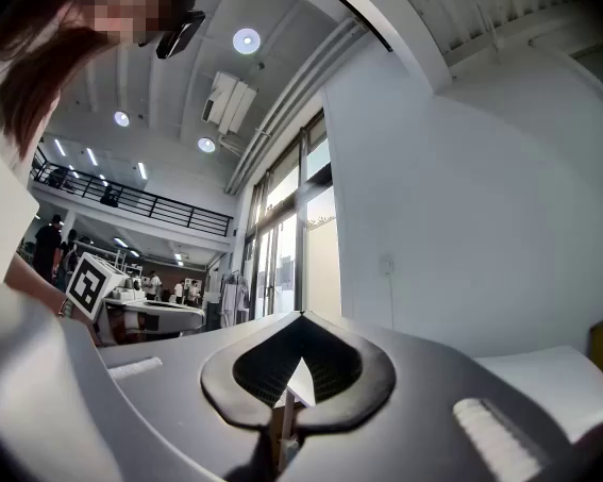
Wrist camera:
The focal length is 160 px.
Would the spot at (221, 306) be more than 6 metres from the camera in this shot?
no

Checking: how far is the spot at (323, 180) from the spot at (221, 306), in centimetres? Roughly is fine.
~317 centimetres

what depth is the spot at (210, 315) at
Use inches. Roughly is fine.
~150 inches

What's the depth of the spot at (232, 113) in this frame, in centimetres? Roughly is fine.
~349 centimetres

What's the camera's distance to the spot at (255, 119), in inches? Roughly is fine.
~159 inches

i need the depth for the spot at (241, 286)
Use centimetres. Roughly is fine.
~333 centimetres

